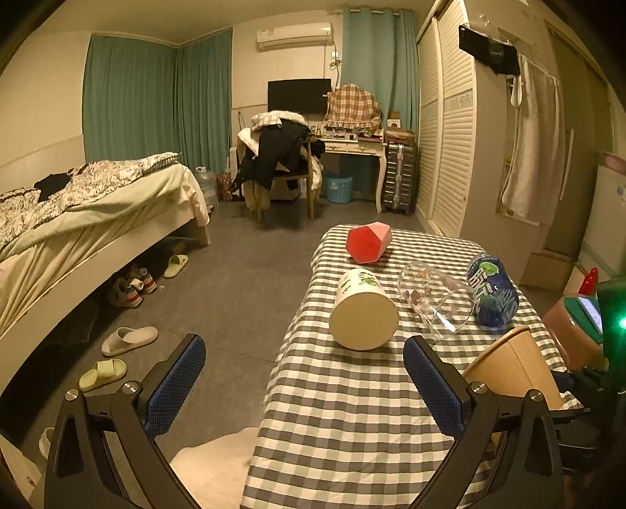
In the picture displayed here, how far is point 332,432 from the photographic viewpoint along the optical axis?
0.163m

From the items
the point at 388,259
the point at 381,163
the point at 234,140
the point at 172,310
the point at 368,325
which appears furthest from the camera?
the point at 234,140

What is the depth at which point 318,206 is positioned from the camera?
7.999 ft

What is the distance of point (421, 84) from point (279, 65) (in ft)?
5.348

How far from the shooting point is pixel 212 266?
140.4cm

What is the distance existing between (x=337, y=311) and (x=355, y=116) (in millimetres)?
2519

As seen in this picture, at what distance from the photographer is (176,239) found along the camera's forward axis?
1.611 meters

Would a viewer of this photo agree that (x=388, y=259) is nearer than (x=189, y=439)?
Yes

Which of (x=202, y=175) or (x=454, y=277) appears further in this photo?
(x=202, y=175)

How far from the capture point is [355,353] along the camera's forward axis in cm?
24.0

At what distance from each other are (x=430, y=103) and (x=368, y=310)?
2.346 metres

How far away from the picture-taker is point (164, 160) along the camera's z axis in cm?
107.6

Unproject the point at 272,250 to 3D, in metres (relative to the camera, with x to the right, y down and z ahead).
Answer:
(-0.210, -0.117, 1.592)

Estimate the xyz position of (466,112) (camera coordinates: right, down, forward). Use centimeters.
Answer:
(98.4, -94.2, 97.9)

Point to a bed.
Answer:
(78,218)

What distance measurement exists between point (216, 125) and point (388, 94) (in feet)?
7.219

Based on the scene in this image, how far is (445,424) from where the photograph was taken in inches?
2.47

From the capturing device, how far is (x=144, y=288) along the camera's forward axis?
1105 millimetres
